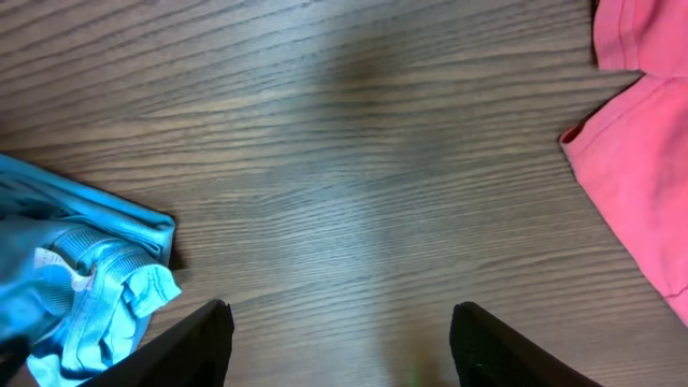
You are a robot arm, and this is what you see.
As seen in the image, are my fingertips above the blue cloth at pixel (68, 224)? No
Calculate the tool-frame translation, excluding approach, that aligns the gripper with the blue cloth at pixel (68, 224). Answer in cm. 19.5 cm left, 5.2 cm down
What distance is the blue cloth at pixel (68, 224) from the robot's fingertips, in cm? About 24.7 cm
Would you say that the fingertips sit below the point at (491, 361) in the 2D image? No
